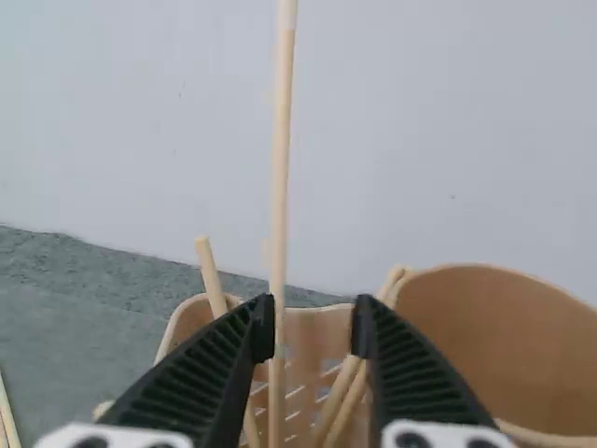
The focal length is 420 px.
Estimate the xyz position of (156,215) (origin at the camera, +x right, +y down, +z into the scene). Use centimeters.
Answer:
(-15.9, -1.0, 44.3)

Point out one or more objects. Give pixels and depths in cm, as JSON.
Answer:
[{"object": "paper cup", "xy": [475, 345], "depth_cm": 16.6}, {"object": "upright chopstick", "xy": [281, 188], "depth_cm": 40.9}]

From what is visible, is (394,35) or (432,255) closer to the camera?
(394,35)

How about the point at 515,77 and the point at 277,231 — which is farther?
the point at 277,231

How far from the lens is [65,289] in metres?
0.390

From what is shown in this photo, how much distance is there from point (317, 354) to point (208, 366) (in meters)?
0.088

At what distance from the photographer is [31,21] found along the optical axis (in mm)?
381

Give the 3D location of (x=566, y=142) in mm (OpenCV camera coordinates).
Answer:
(219, -69, 357)

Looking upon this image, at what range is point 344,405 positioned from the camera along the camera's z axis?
0.559ft

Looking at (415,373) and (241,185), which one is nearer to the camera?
(415,373)

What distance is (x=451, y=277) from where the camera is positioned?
15.5cm

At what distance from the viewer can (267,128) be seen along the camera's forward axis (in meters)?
0.388

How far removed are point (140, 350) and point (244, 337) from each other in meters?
0.271

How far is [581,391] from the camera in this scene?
139 millimetres

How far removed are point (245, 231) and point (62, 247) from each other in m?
0.196

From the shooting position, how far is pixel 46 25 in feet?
1.248

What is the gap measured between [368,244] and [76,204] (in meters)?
0.312

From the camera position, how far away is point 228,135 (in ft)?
1.301
